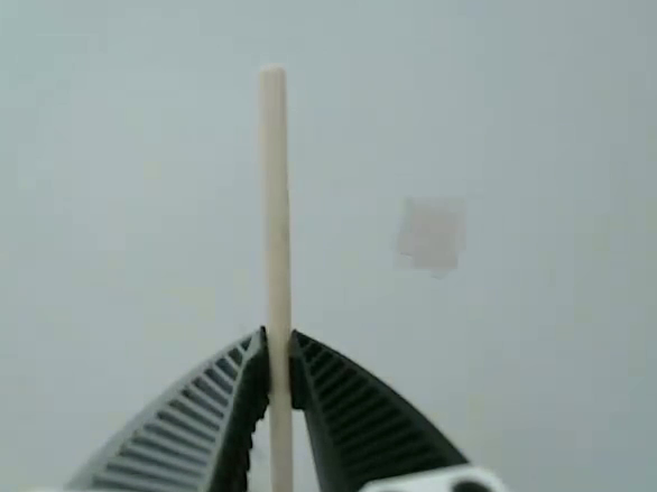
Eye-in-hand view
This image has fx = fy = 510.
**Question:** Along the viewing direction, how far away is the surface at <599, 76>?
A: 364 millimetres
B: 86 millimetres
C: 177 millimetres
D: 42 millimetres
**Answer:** A: 364 millimetres

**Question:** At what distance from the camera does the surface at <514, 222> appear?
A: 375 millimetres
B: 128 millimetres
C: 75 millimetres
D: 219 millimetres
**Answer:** A: 375 millimetres

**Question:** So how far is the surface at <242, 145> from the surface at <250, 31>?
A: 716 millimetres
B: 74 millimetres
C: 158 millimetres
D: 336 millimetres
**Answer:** B: 74 millimetres

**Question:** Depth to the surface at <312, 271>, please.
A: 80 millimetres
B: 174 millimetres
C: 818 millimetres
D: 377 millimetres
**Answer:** D: 377 millimetres

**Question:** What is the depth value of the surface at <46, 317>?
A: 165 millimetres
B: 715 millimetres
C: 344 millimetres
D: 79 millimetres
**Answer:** C: 344 millimetres

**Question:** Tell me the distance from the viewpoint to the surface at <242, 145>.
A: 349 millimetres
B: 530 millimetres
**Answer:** A: 349 millimetres

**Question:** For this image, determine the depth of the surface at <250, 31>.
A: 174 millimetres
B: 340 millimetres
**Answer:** B: 340 millimetres

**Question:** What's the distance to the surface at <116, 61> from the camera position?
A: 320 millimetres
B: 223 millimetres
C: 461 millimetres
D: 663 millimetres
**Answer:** A: 320 millimetres

